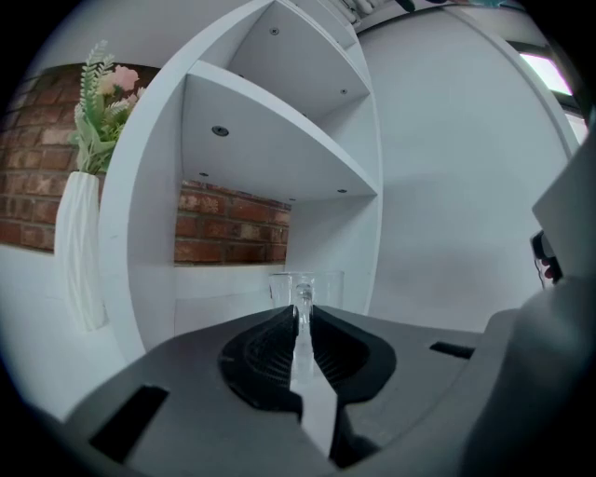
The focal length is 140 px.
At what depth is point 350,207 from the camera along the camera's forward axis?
244 mm

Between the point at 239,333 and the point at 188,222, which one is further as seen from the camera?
the point at 188,222

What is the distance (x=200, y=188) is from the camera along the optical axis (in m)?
0.294

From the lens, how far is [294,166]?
0.156 metres

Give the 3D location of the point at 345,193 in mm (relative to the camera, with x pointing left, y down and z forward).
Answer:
(-79, -75, 229)

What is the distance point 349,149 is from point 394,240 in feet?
1.283

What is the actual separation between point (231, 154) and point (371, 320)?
0.633 ft

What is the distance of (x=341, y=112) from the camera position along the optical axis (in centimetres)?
26.4

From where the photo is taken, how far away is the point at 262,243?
1.387 feet

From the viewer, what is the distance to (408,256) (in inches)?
16.91

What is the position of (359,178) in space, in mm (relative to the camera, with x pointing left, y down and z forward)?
(-77, -75, 163)

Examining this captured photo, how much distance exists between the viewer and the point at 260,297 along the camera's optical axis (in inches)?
12.26

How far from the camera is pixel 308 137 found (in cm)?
10.1

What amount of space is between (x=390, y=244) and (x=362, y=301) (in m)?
0.370

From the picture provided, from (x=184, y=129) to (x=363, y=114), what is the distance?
1.050 feet

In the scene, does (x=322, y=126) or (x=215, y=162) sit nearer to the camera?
(x=215, y=162)

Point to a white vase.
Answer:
(80, 251)

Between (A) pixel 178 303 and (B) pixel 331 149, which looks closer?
(B) pixel 331 149
